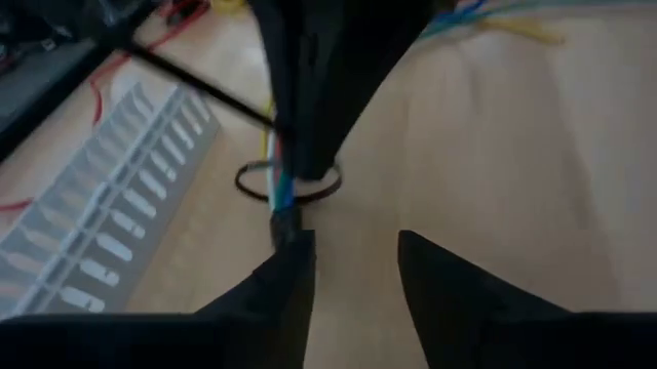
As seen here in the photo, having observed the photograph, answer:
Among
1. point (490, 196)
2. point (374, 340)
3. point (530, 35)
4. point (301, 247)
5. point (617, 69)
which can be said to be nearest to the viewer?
point (301, 247)

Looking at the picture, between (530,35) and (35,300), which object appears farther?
(530,35)

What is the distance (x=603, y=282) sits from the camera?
0.132m

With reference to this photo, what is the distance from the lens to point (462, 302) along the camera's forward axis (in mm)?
66

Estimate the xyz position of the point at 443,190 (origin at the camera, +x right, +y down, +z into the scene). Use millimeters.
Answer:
(60, 1, 177)

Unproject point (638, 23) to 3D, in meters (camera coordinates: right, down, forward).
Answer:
(0.199, -0.107, 0.214)

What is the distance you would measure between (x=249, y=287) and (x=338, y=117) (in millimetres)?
67

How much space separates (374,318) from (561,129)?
0.144m

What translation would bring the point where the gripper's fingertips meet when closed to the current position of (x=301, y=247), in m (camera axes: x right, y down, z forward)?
(-0.018, -0.003, -0.020)

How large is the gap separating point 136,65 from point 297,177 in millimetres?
362

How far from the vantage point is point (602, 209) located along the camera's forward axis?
14.9cm

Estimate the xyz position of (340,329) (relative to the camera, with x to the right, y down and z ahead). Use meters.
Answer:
(0.004, 0.063, 0.147)

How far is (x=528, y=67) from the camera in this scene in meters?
0.216

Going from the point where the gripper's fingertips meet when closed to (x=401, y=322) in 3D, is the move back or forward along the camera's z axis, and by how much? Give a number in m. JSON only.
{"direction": "forward", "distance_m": 0.033}

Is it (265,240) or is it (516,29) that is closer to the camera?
(265,240)

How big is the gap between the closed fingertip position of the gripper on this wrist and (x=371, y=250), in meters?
0.059

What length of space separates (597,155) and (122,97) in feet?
0.966

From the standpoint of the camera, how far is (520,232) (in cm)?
15.3

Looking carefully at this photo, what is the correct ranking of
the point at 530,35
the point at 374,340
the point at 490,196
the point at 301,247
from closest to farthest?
the point at 301,247, the point at 374,340, the point at 490,196, the point at 530,35

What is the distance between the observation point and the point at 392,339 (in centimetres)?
13.9

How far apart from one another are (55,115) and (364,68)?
1.318 feet

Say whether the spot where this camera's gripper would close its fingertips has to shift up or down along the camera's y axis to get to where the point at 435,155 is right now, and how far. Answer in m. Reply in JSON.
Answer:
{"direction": "up", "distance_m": 0.038}

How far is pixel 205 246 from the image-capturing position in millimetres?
195

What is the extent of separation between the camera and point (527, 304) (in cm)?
6.0

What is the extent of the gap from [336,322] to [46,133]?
1.202ft

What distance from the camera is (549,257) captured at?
14.3 centimetres
